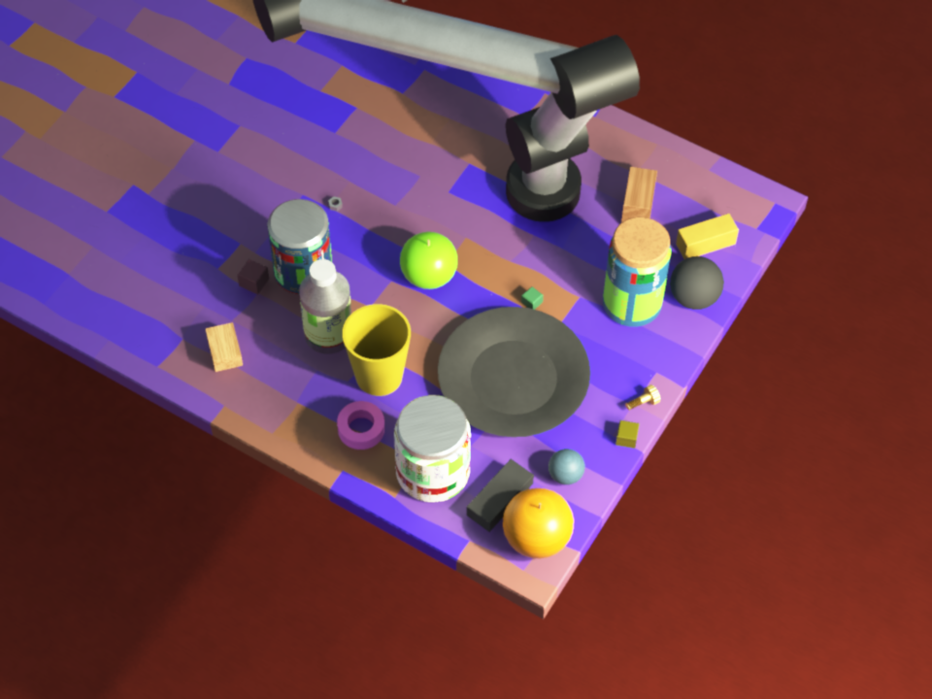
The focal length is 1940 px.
<question>Tell me the distance from the viewpoint to the block @ (x=252, y=277).
A. 2.42 metres
B. 3.94 metres
C. 6.42 metres</question>
<answer>A</answer>
<question>Let me know the depth of the jar @ (x=636, y=272).
A. 0.32 metres
B. 2.31 metres
C. 0.61 metres
D. 1.19 metres</question>
<answer>B</answer>
<question>What's the range from the camera to the bottle @ (x=324, y=307)?
A. 3.38 metres
B. 1.58 metres
C. 2.31 metres</question>
<answer>C</answer>
<question>Range to point (x=829, y=667)?
A. 2.13 metres
B. 3.18 metres
C. 4.77 metres</question>
<answer>B</answer>
<question>Depth of point (x=704, y=29) from the viewer?
A. 3.91 metres
B. 14.98 metres
C. 2.00 metres
D. 7.65 metres</question>
<answer>A</answer>
<question>What depth would a depth sensor at the camera report for point (x=444, y=347)?
A. 4.99 metres
B. 2.38 metres
C. 1.13 metres</question>
<answer>B</answer>
